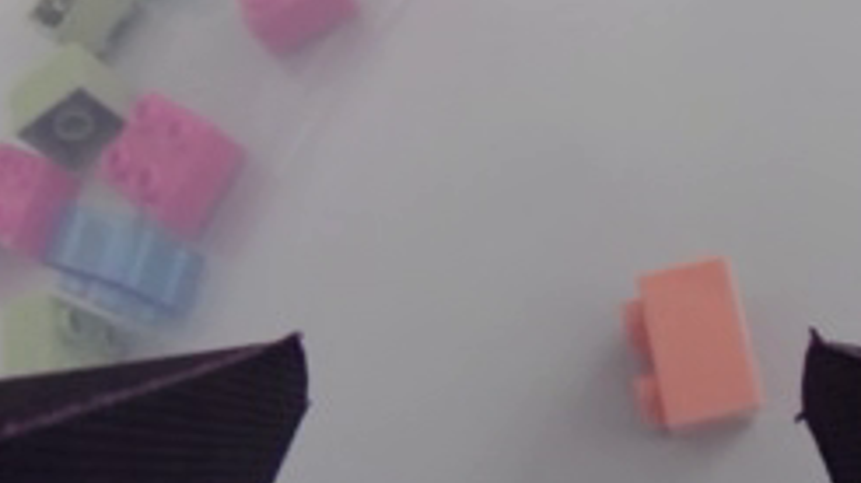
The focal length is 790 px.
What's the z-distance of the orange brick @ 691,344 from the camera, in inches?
about 5.9 inches
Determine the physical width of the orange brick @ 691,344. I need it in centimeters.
about 2.2 centimeters
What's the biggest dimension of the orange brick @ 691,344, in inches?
about 1.3 inches
